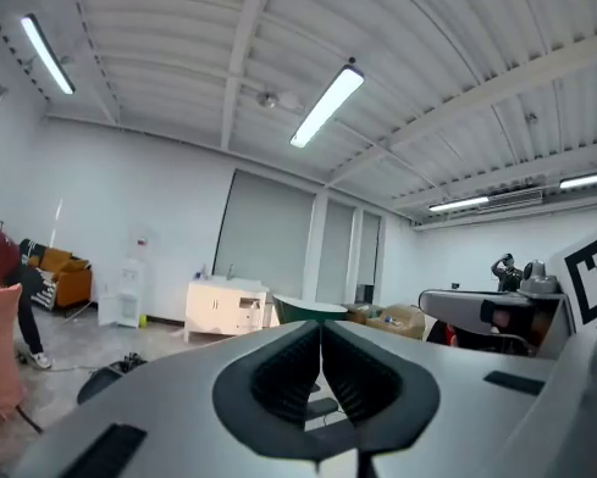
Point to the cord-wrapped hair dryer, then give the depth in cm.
This photo doesn't show any cord-wrapped hair dryer.
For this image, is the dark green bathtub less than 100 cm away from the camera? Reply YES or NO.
NO.
